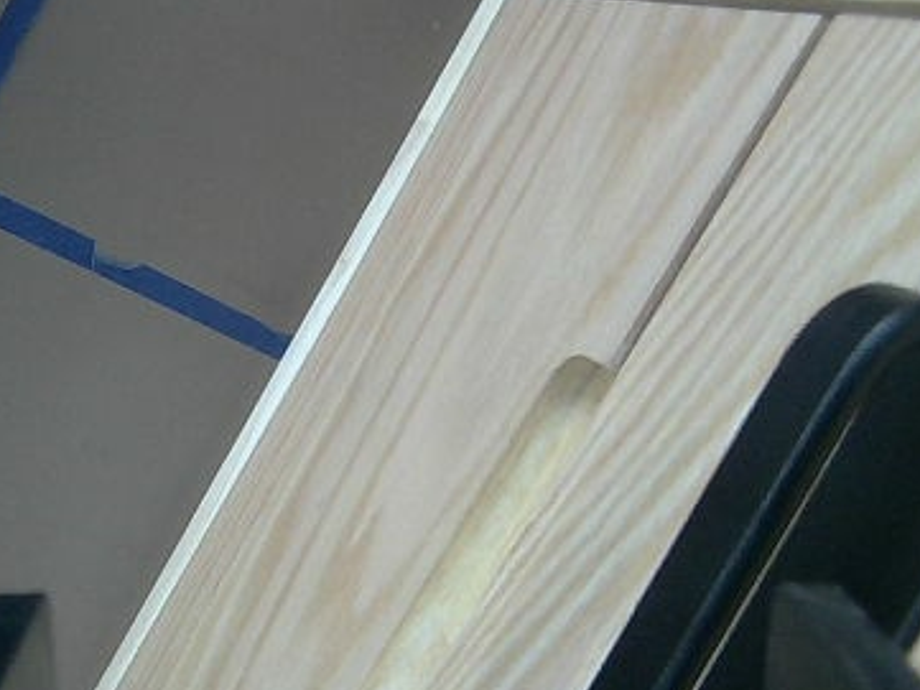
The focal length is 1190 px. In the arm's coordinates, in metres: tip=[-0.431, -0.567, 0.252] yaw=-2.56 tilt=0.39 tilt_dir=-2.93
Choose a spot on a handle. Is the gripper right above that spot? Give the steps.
Handle: at (732, 622)
Where the gripper would land: (95, 216)
Error right in the image: about 0.052 m
Error up in the image: about -0.010 m
Image right, in the arm's axes = (cos(yaw), sin(yaw)) = (cos(-2.56), sin(-2.56)) = (-0.836, -0.549)
Image up, in the arm's axes = (-sin(yaw), cos(yaw)) = (0.549, -0.836)
Move = error right * image right + error up * image up = 0.052 * (-0.836, -0.549) + (-0.010) * (0.549, -0.836) = (-0.049, -0.020) m
Target = tip + move = (-0.431, -0.567) + (-0.049, -0.020) = (-0.480, -0.587) m
Length of the move = sqrt((-0.049)^2 + (-0.020)^2) = 0.053 m
Lined up (within 0.02 m)? 0.053 >= 0.02, so no
